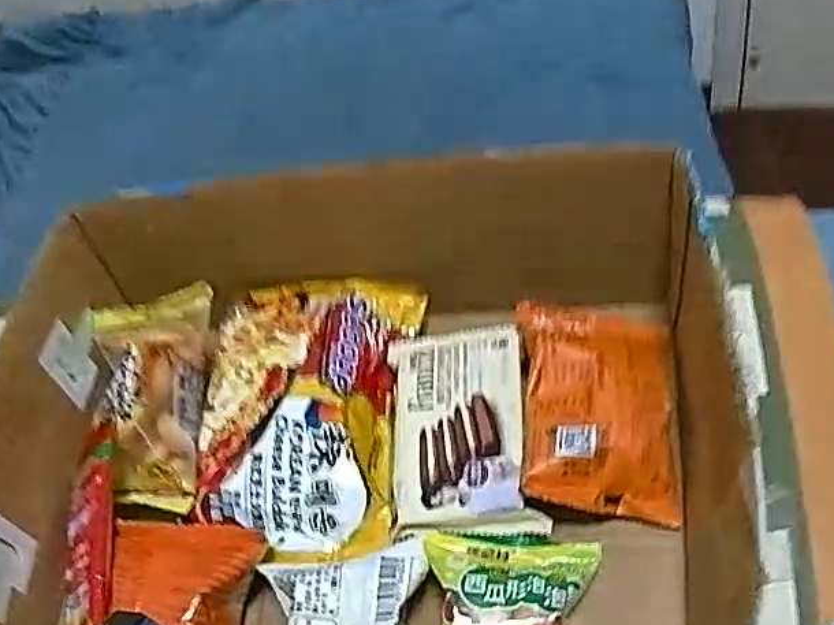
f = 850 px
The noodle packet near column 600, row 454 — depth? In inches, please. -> 14.4 inches or so.
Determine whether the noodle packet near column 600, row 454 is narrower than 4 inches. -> Yes.
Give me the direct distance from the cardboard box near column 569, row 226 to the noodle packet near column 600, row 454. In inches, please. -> Looks like 4.6 inches.
